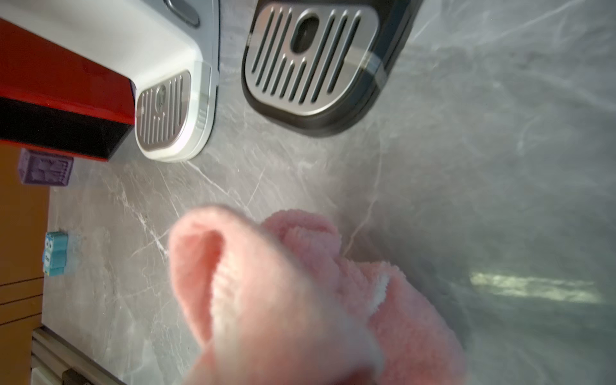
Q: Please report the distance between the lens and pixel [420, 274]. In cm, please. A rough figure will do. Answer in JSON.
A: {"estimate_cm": 13}
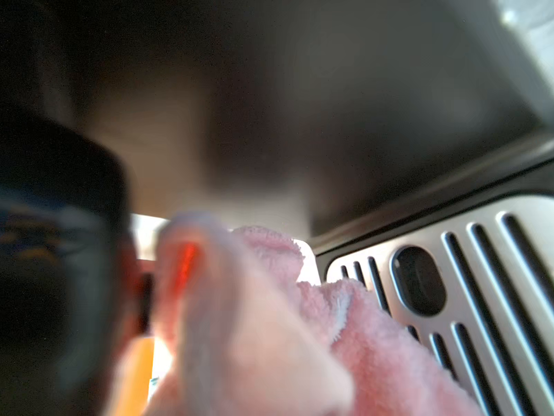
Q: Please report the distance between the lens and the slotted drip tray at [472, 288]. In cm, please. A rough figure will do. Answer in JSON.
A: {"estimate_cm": 9}
